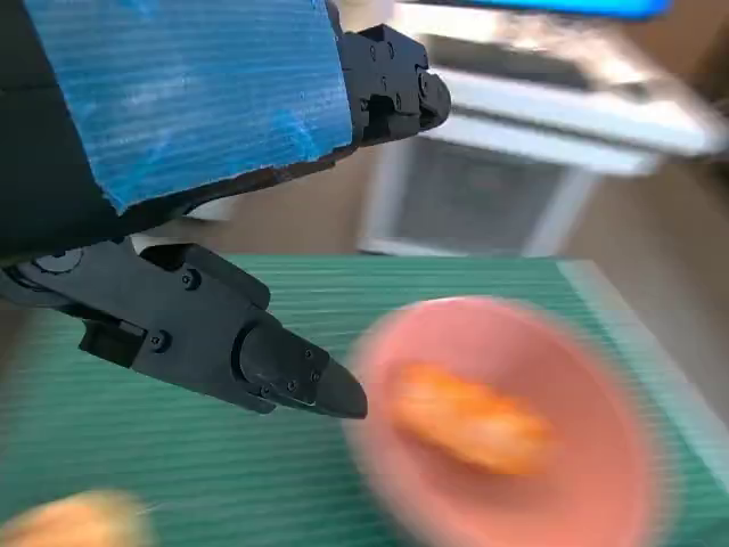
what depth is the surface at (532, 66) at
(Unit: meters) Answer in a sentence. The z-distance from the camera to the surface at (532, 66) is 1.026 m.
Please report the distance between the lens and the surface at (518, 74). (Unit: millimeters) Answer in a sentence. The estimated depth of the surface at (518, 74) from the camera is 969 mm.
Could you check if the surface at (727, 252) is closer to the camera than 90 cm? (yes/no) No
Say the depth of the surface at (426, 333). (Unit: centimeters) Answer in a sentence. Looking through the camera, the surface at (426, 333) is about 36.1 cm away.
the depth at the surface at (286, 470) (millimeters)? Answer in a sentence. The distance between the lens and the surface at (286, 470) is 322 mm.
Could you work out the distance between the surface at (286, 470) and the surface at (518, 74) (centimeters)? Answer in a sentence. As the crow flies, the surface at (286, 470) to the surface at (518, 74) is 95.5 cm.
